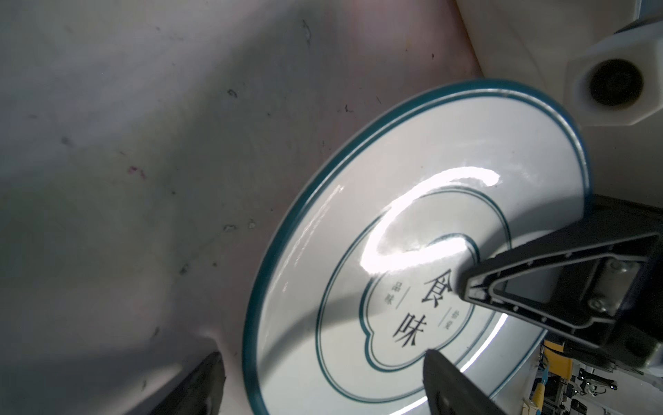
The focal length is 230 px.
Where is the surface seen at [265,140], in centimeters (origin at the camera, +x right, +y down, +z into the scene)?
(-2.5, -3.1, 9.6)

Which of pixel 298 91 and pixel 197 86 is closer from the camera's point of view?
pixel 197 86

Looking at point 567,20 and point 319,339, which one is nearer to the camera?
point 319,339

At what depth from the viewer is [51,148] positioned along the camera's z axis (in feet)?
0.20

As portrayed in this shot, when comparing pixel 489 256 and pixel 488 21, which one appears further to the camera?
pixel 488 21

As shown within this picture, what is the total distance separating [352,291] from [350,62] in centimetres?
10.6

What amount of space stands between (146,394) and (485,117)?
159mm

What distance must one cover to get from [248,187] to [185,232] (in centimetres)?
2.8

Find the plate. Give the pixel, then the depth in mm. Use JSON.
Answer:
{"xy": [358, 286], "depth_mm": 105}

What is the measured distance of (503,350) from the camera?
161mm

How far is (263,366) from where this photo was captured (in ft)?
0.28

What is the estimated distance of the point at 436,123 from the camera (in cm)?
8.5

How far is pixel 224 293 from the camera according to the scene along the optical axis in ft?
0.31

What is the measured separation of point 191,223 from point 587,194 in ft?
0.64

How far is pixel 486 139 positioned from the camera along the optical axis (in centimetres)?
9.9

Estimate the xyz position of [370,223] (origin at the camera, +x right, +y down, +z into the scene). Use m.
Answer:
(0.019, 0.001, 0.094)

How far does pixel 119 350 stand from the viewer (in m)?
0.07

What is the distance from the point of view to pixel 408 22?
0.14 metres
